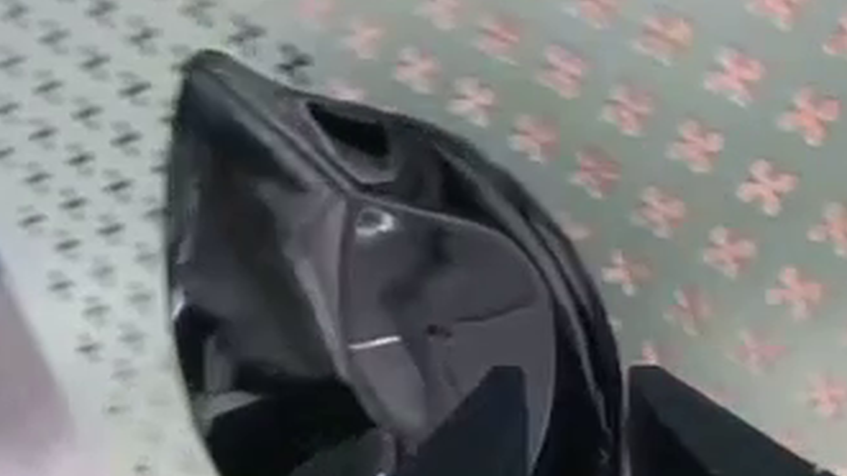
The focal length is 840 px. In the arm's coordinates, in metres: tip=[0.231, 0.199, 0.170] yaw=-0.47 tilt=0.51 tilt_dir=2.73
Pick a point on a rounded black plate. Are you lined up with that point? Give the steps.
Rounded black plate: pixel (354, 313)
Going straight down, the gripper lands at: (668, 330)
Error right in the picture ≈ -0.042 m
Error up in the picture ≈ 0.003 m
Picture right, in the arm's axes = (cos(yaw), sin(yaw)) = (cos(-0.47), sin(-0.47)) = (0.892, -0.453)
Picture up, in the arm's axes = (-sin(yaw), cos(yaw)) = (0.453, 0.892)
Move = error right × picture right + error up × picture up = -0.042 × (0.892, -0.453) + 0.003 × (0.453, 0.892) = (-0.036, 0.022) m
New position = tip + move = (0.231, 0.199) + (-0.036, 0.022) = (0.195, 0.221) m
Length of the move = √((-0.036)² + 0.022²) = 0.042 m
Lined up (within 0.02 m)? 0.042 ≥ 0.02, so no
